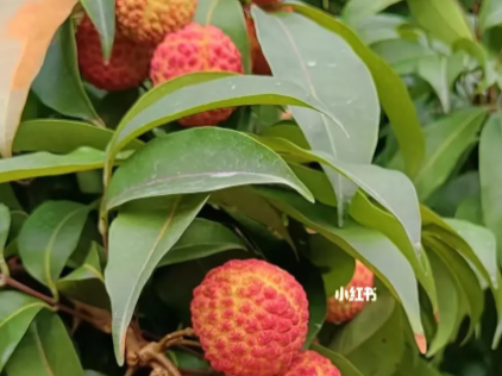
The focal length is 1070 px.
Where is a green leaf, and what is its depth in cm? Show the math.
Location: (326, 86)
Endpoints: (286, 12), (352, 195)
Size in pixels = √((352 − 286)² + (195 − 12)²) = 195 px
True size ≈ 6.5 cm
Depth = focal length × true size / size in pixels = 1070 × 6.5 / 195 = 35.7 cm
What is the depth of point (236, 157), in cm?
29.7
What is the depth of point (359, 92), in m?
0.350
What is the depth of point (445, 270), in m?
0.381
